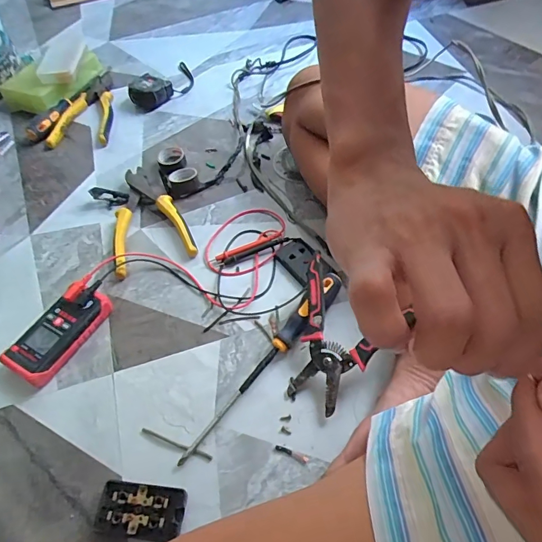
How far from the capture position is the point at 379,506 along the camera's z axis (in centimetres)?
27.1

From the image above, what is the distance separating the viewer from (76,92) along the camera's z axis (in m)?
0.760

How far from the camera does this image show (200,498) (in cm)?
38.6

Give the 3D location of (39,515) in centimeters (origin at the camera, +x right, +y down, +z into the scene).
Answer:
(-21.6, 22.8, 38.8)

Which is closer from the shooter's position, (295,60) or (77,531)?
(77,531)

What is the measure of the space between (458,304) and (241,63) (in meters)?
0.801

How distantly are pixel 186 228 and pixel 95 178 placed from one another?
0.174m

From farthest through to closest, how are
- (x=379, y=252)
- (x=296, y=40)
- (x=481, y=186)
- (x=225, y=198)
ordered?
(x=296, y=40) → (x=225, y=198) → (x=481, y=186) → (x=379, y=252)

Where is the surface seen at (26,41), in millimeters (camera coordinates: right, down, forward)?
(-524, -493, 888)

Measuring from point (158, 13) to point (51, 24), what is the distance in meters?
0.245

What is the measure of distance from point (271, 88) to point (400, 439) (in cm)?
67.1

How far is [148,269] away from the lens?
544 mm

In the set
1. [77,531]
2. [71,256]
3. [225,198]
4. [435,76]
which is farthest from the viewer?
[435,76]

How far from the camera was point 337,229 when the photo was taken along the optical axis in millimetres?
200

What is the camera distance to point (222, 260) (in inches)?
21.15

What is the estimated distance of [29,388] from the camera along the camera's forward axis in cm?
45.4

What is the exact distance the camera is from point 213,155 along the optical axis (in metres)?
0.665

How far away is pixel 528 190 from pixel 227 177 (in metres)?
0.403

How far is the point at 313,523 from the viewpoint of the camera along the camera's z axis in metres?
0.274

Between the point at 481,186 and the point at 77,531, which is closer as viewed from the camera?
the point at 77,531

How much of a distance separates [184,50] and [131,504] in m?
0.820

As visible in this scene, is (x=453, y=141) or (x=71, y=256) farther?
(x=71, y=256)

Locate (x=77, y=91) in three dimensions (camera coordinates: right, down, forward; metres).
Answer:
(-0.354, -0.330, 0.760)
